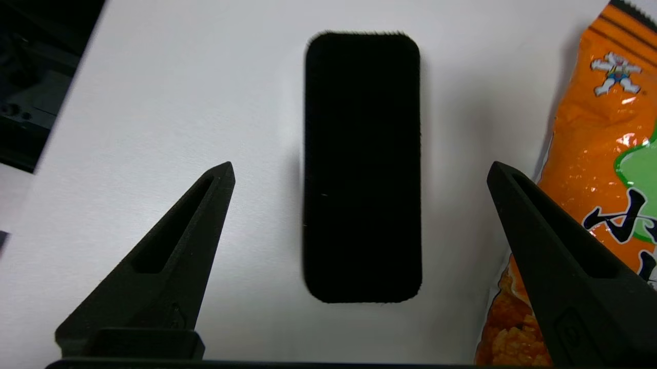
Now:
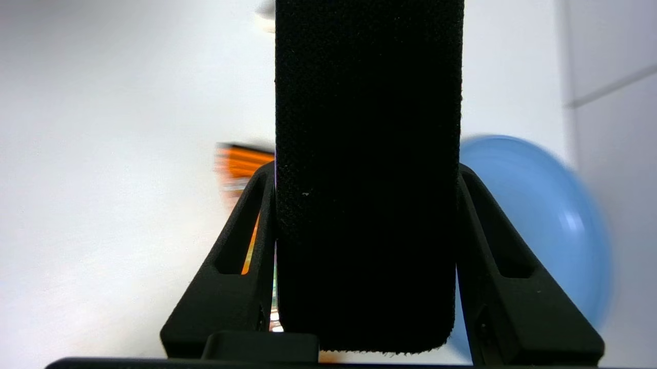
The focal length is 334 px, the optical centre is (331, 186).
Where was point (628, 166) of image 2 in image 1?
out of view
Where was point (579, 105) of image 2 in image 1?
out of view
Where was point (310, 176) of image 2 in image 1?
moved
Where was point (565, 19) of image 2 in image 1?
out of view
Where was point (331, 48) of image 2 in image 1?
moved
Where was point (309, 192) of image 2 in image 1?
moved
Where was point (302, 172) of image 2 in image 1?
moved
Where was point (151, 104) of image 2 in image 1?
out of view
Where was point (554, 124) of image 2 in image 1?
out of view
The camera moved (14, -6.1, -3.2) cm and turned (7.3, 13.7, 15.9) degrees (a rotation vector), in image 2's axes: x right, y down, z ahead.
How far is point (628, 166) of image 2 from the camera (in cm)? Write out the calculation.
Match in image 1: out of view, so can't triangulate
Depth by eye ≈ 29.8 cm
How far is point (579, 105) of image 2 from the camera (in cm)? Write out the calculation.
Match in image 1: out of view, so can't triangulate
Depth by eye ≈ 34.7 cm
